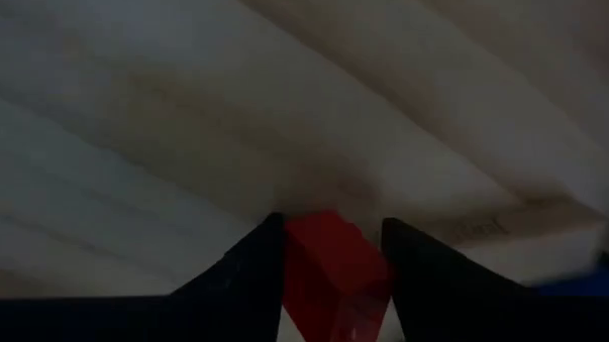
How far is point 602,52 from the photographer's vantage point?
9.9cm

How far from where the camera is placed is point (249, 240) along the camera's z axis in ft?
0.28

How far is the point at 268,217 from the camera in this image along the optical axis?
0.10 m

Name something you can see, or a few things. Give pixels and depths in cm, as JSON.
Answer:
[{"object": "small red block", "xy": [329, 266], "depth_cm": 8.7}]

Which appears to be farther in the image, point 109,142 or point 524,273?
point 524,273

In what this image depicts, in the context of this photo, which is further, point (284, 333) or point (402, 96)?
point (284, 333)

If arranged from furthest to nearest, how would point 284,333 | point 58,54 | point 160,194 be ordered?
point 284,333 → point 160,194 → point 58,54

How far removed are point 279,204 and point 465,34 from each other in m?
0.08

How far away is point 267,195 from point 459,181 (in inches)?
2.64

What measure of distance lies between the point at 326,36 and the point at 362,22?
0.40 inches

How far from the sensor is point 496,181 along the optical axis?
0.12 m

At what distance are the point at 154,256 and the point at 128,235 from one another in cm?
1.2

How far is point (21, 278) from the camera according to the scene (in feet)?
0.38

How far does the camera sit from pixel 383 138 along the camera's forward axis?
4.13 inches

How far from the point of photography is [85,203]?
0.10 m

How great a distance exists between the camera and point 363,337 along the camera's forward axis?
0.303ft

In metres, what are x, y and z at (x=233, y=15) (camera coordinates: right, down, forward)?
(-0.018, -0.040, 0.085)

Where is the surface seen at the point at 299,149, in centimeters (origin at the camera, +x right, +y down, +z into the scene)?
(-0.2, -0.7, 10.4)
